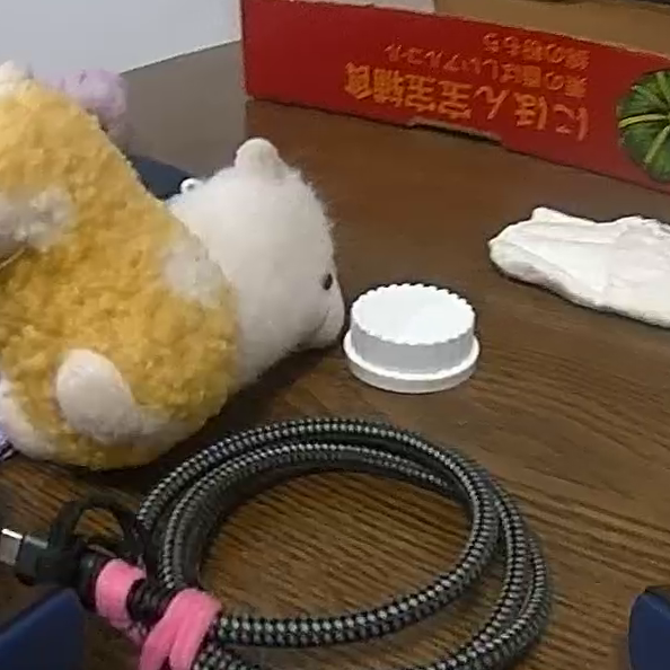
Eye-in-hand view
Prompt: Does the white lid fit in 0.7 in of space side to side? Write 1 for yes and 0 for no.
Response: 0

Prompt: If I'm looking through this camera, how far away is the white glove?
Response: Roughly 11.6 in

